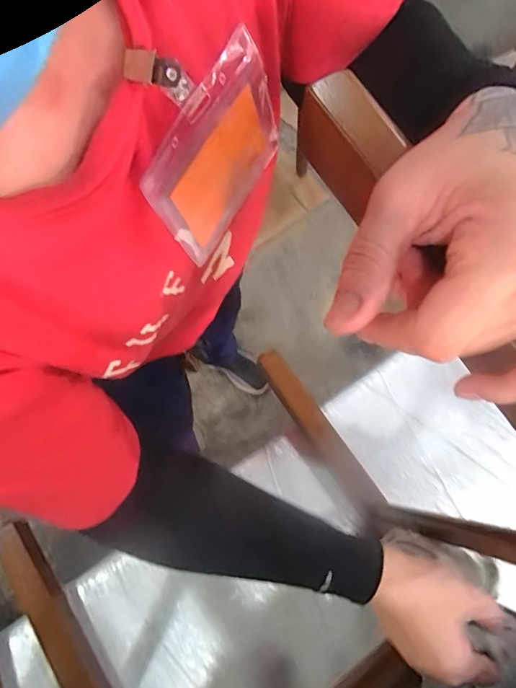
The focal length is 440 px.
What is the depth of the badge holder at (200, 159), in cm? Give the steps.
Opposite edges: (169, 57), (202, 266)
Physical span ~ 11.5 cm
Span in the image = sqrt((202 - 169)**2 + (266 - 57)**2) = 212 px
Distance = focal length * physical span / span in the image = 440 * 11.5 / 212 = 23.9 cm
